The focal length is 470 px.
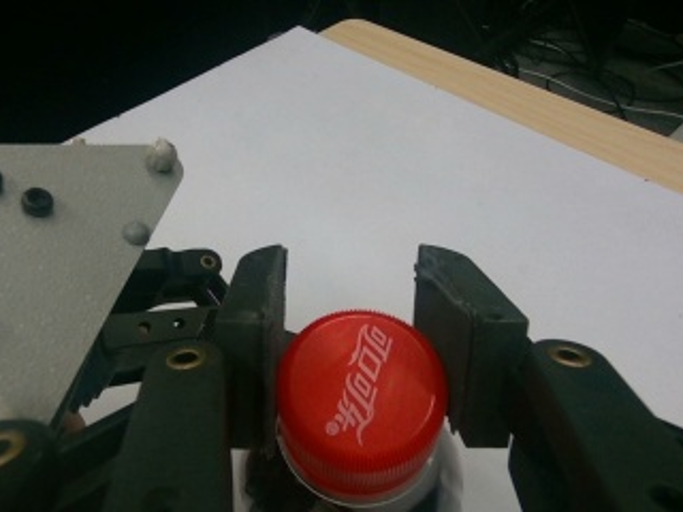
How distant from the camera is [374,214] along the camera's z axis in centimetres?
35.2

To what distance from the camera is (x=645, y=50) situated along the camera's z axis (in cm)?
161.4

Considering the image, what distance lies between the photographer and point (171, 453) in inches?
2.01

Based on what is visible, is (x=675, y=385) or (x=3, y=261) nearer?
(x=3, y=261)

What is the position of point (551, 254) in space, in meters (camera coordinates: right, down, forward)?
(0.143, -0.001, 0.327)

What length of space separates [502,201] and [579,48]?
157.3 cm

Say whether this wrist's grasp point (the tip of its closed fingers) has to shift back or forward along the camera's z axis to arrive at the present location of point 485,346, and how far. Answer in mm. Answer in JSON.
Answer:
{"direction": "back", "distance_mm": 33}

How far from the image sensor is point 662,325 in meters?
0.293

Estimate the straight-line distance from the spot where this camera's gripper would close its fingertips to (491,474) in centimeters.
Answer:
18.0

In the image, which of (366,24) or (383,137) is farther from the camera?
(366,24)

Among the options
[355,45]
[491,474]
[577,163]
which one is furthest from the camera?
[355,45]

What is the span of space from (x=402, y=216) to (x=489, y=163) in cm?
9.6

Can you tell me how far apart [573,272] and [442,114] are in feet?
0.623

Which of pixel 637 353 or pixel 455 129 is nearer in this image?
pixel 637 353

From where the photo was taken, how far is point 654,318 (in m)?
0.295

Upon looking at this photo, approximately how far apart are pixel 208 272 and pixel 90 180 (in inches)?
2.93

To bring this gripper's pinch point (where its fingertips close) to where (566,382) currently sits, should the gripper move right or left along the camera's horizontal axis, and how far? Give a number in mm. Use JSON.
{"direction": "right", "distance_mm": 31}

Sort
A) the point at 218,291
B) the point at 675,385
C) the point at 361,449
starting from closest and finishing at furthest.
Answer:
the point at 361,449 < the point at 218,291 < the point at 675,385

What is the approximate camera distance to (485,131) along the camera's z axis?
41.4 cm

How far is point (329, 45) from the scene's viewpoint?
51.0cm

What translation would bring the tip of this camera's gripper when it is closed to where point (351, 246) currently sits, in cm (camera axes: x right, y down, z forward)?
(0.5, -1.3, 21.9)

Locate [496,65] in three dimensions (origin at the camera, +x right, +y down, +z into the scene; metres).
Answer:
(0.489, -0.608, 1.504)

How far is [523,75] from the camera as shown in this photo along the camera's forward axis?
152.1 cm

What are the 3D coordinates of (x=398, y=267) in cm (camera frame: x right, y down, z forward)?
(3.8, 0.8, 32.0)

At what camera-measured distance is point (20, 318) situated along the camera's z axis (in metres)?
0.061

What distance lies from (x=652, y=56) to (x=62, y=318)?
77.70 inches

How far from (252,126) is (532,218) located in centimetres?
24.8
